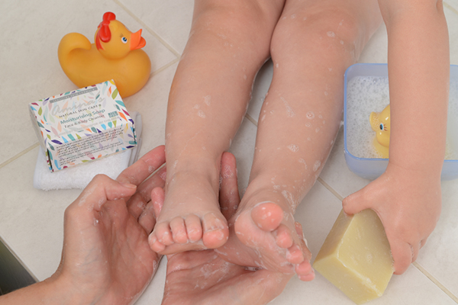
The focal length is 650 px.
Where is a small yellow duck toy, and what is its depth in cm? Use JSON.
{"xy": [106, 57], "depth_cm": 58.0}
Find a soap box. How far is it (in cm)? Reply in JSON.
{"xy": [82, 125], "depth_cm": 54.4}
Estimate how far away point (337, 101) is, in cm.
52.9
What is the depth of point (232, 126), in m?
0.529
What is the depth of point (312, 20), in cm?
54.8
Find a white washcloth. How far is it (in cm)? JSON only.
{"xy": [86, 168], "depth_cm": 56.3}
